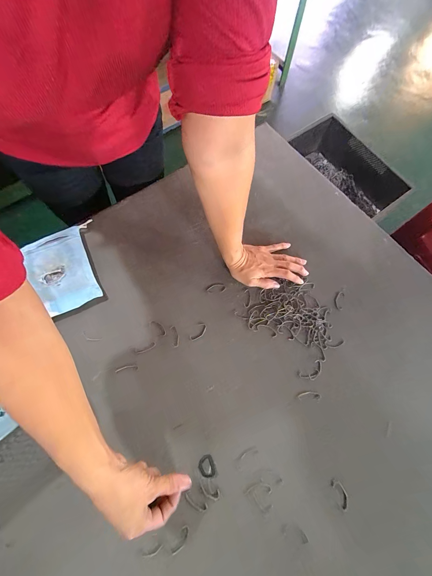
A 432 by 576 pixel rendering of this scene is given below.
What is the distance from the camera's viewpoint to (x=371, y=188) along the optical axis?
731 mm

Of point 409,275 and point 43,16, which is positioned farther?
point 409,275

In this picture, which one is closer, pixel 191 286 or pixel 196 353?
pixel 196 353

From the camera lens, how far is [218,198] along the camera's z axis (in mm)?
327

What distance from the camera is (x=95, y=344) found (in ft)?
1.44

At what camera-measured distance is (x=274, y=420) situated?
0.41 m

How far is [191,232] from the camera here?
1.788 feet

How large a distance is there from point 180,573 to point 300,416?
0.30m

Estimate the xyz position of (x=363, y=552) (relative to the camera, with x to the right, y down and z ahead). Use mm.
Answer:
(227, 408, 377)

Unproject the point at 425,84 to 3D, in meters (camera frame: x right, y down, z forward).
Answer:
(1.643, -1.591, 1.918)

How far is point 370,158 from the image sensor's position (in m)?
0.71

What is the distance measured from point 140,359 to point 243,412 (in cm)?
20.1

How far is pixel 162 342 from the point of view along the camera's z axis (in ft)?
1.48

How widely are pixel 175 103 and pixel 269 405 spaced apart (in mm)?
435

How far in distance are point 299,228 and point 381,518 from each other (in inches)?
20.55

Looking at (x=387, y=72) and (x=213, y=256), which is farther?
(x=387, y=72)

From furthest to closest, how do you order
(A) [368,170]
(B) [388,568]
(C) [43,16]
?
(A) [368,170] → (B) [388,568] → (C) [43,16]

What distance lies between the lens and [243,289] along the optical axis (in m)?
0.48

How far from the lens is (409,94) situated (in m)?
1.94

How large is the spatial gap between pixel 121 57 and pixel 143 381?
1.384 ft

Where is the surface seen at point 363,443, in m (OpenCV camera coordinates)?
(0.242, 0.256, 0.403)

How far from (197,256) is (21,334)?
0.34 meters

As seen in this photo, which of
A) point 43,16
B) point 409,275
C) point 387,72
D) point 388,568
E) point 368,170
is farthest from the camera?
point 387,72
